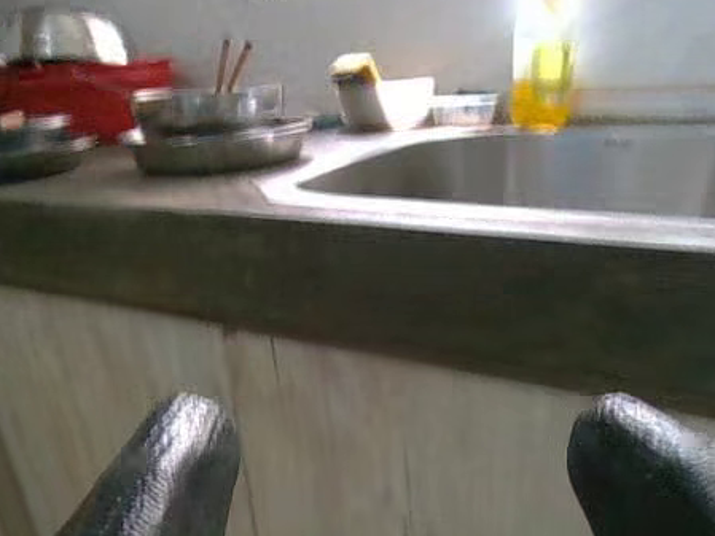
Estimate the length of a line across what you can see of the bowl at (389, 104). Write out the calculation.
Real size ≈ 11.4 cm
Edge pixels: (340, 107), (431, 102)
Size in pixels = √((431 − 340)² + (107 − 102)²) = 91 px
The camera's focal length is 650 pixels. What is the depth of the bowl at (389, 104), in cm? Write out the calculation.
Depth = focal length × real size / size in pixels = 650 × 11.4 / 91 = 81.4 cm
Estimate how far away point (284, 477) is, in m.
0.52
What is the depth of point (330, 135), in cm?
80.7
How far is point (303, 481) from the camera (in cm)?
50.3
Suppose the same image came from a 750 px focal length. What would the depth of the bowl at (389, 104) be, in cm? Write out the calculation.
Depth = focal length × real size / size in pixels = 750 × 11.4 / 91 = 94.0 cm
